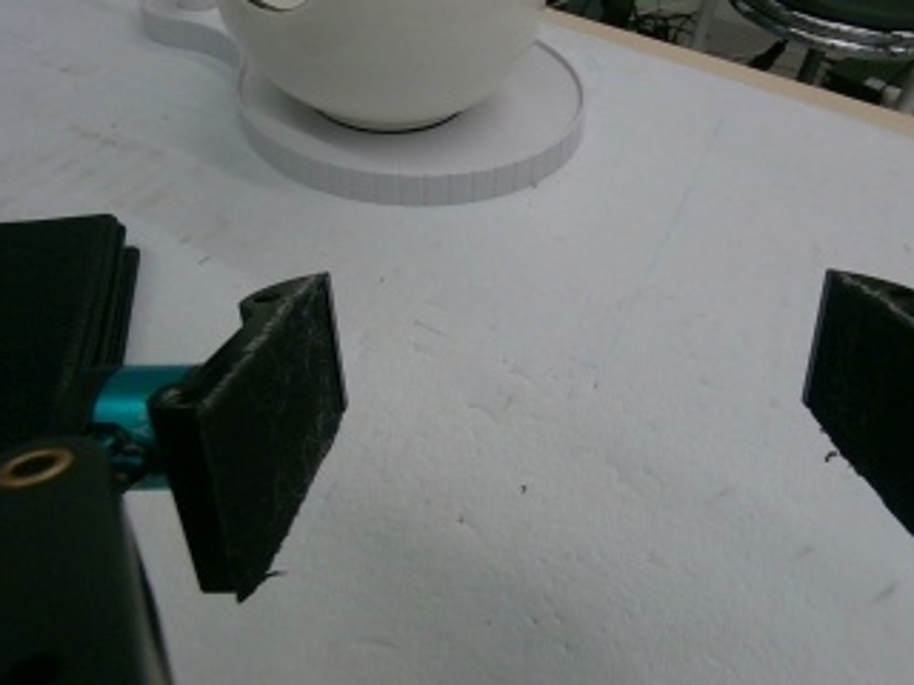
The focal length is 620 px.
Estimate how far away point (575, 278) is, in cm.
23.8
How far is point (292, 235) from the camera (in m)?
0.239
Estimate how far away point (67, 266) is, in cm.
19.4
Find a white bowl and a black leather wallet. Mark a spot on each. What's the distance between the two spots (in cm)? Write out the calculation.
White bowl: at (389, 64), depth ≈ 22.4 cm
Black leather wallet: at (27, 283), depth ≈ 18.7 cm
Offset in the image plane ≈ 13.2 cm
Depth offset = 22.4 - 18.7 = 3.7 cm
Straight-line distance = √(offset in the image plane² + depth offset²) = √(13.2² + 3.7²) = 13.7 cm
